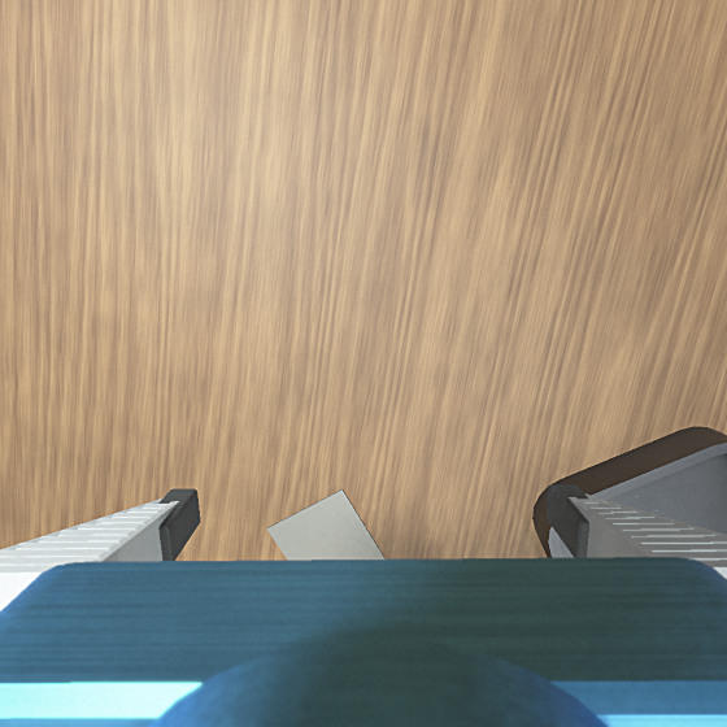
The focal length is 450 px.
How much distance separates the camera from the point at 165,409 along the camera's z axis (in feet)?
1.07

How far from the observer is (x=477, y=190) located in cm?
29.2

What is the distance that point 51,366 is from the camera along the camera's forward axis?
320mm

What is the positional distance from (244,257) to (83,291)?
0.12 m

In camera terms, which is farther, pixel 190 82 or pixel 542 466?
pixel 542 466

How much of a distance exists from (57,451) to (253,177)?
0.25 meters

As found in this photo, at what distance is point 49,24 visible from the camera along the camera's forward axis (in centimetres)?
27.6

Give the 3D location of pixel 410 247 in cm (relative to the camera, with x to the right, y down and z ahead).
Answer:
(3.2, -7.8, 30.0)

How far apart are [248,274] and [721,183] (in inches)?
12.44

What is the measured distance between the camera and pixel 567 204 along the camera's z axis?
0.29 metres

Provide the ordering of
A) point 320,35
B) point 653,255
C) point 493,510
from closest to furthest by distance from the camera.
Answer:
1. point 320,35
2. point 653,255
3. point 493,510

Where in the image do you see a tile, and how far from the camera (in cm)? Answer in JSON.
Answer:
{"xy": [326, 532], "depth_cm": 34.1}

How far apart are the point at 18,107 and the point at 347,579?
365 mm

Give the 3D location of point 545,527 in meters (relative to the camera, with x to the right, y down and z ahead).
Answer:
(0.128, 0.115, 0.313)

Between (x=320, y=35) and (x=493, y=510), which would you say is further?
(x=493, y=510)

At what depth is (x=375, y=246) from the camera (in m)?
0.30

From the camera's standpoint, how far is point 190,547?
1.139 feet

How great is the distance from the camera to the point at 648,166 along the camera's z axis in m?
0.29
